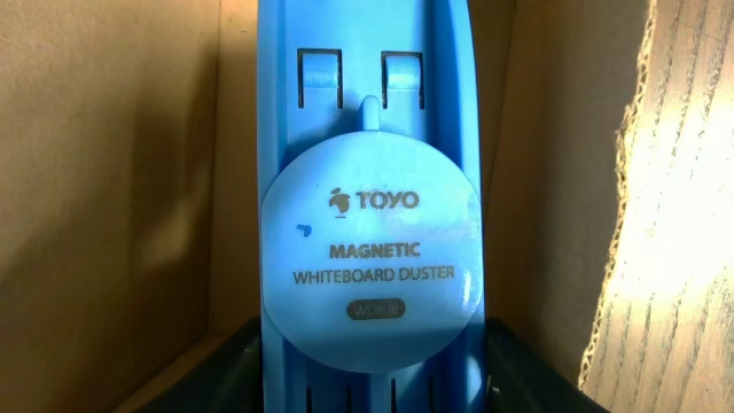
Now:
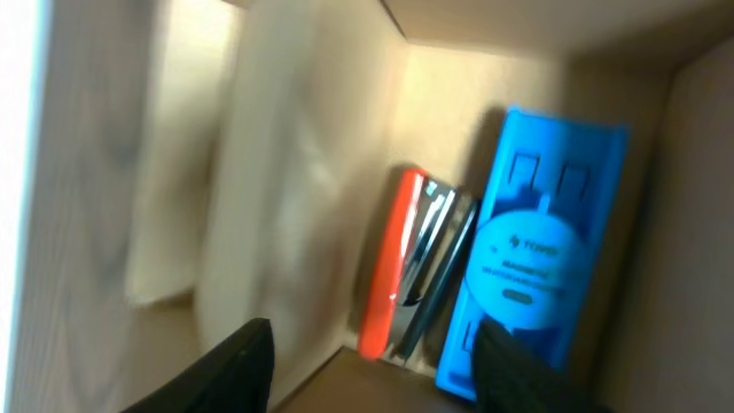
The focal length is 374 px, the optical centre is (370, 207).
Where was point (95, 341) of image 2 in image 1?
out of view
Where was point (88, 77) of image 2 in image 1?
out of view
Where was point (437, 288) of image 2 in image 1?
hidden
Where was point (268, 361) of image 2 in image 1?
on the gripper
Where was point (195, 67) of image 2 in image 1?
out of view
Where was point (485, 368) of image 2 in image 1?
on the gripper
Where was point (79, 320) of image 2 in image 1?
out of view
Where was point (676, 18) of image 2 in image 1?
out of view
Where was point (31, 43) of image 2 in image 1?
out of view
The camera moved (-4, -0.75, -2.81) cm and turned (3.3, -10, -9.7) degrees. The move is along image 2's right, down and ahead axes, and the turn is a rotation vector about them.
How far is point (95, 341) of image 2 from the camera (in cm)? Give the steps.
Same point in image 1: out of view, so can't triangulate
Depth ~ 29.5 cm
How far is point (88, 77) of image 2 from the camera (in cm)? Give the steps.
Same point in image 1: out of view, so can't triangulate
Depth ~ 29.0 cm
